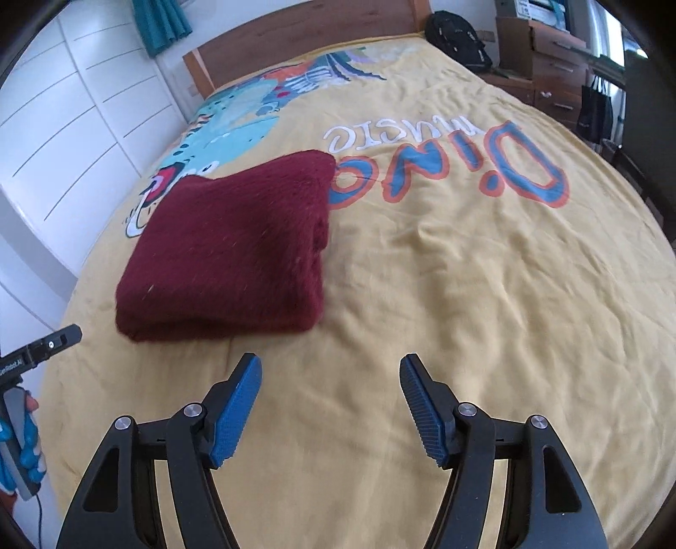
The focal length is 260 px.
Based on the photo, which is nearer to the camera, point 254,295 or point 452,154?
point 254,295

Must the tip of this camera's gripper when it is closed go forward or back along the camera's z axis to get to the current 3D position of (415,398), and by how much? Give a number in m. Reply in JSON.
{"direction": "back", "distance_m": 0.039}

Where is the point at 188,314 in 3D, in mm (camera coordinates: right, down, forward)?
(-122, 23, 192)

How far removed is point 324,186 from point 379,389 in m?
0.184

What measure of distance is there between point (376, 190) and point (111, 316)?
1.484 ft

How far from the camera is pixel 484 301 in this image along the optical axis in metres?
0.176

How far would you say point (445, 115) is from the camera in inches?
14.79

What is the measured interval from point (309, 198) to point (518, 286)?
18.8 centimetres

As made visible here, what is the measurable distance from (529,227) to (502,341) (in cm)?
12.8

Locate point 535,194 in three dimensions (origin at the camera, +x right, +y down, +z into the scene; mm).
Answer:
(235, -107, 218)

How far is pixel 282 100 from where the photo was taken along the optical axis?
0.723m

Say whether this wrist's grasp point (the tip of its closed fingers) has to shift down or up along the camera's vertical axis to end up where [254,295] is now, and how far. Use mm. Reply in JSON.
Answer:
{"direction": "up", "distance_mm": 30}

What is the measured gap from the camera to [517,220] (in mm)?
206

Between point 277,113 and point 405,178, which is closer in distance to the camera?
point 405,178

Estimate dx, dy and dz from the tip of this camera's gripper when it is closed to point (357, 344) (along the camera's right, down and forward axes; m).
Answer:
(0.017, 0.007, 0.061)

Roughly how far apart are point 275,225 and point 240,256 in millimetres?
37

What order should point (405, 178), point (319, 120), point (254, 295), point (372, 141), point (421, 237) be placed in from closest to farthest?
point (254, 295), point (421, 237), point (405, 178), point (372, 141), point (319, 120)

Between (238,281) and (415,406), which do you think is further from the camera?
(238,281)

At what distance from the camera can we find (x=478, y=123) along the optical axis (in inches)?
13.22

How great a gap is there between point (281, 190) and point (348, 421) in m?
0.193

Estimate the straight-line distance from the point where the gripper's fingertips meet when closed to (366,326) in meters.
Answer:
0.071

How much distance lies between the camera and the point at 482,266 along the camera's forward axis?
19.2 centimetres

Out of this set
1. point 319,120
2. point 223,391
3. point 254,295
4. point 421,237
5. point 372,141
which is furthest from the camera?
point 319,120

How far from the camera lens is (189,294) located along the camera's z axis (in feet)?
0.592

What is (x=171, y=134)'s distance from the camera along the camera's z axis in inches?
52.77

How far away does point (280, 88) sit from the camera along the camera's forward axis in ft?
2.814

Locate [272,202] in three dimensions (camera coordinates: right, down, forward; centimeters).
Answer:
(-5.2, -7.1, 20.6)
